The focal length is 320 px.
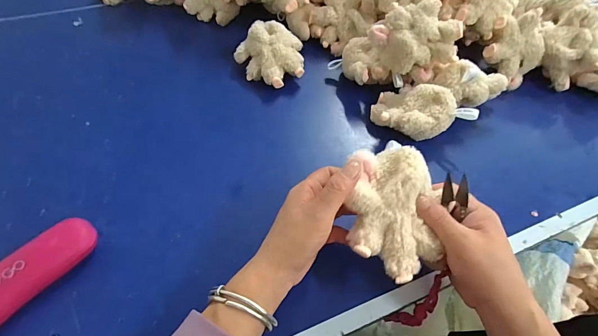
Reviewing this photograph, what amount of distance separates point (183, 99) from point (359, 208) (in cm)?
36.4

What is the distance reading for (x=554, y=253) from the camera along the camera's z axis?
2.420 ft

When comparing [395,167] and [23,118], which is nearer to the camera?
[395,167]

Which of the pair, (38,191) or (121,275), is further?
(38,191)

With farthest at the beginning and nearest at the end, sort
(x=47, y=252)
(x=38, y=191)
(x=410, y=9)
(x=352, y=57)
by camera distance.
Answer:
1. (x=352, y=57)
2. (x=410, y=9)
3. (x=38, y=191)
4. (x=47, y=252)

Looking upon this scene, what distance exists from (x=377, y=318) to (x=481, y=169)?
256mm

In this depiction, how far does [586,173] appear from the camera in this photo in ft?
1.465

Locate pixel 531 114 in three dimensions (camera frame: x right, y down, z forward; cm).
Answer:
(37.6, -8.7, 51.8)

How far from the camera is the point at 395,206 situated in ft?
0.983

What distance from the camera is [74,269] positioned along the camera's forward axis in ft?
1.141

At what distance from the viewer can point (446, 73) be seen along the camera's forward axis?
46.2 centimetres

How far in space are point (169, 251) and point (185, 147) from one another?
160mm

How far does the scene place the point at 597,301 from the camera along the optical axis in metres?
0.811

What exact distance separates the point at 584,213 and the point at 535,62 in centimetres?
26.1

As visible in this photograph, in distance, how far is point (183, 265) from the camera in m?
0.363

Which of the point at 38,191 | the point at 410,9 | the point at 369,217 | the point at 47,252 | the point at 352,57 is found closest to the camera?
the point at 369,217

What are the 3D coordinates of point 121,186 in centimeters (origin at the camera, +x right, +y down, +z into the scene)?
(-23.1, 2.4, 42.2)

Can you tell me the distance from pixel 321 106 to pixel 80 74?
423mm

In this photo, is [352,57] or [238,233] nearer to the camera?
[238,233]

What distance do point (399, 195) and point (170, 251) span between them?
0.857ft

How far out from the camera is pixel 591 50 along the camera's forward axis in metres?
0.508

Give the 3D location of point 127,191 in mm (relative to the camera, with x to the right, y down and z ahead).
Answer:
(-221, 31, 417)

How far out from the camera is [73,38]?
2.065 feet
